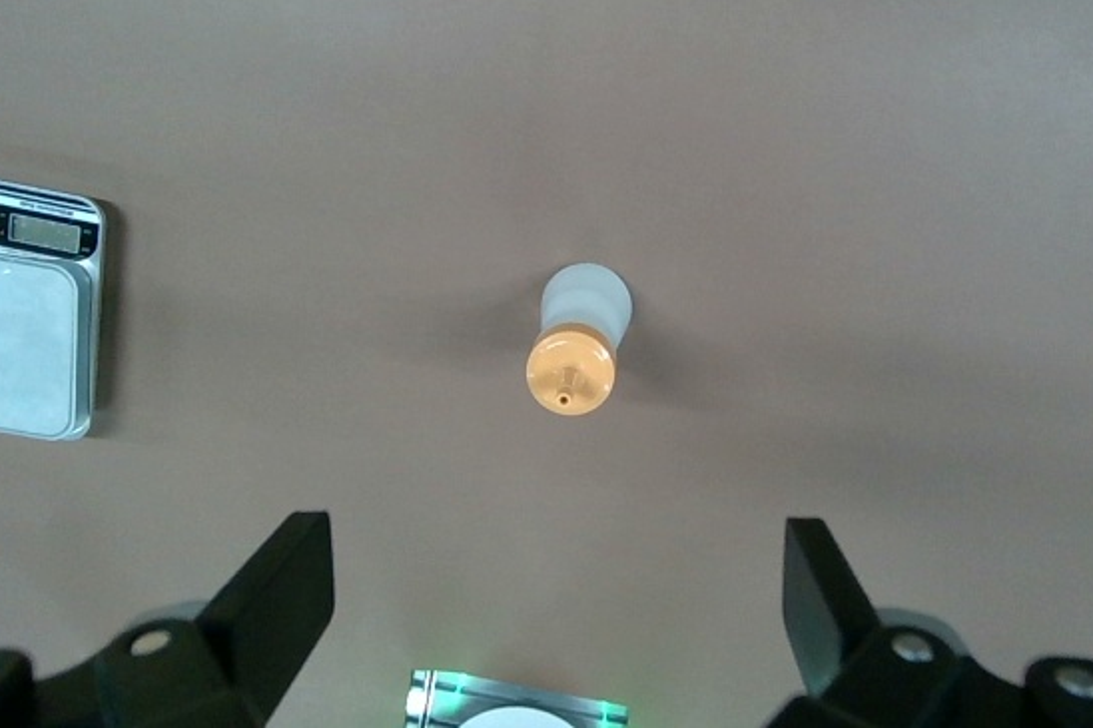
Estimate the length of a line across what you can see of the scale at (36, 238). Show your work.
True size ≈ 19.7 cm
Opposite edges: (38, 190), (38, 437)
Apparent size = 437 - 190 = 247 px
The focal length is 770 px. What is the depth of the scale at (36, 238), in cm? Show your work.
Depth = focal length × true size / apparent size = 770 × 19.7 / 247 = 61.4 cm
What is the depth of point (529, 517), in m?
0.651
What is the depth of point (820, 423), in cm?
62.7
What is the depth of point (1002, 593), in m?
0.653
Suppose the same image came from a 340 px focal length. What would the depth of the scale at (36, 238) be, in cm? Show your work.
Depth = focal length × true size / apparent size = 340 × 19.7 / 247 = 27.1 cm
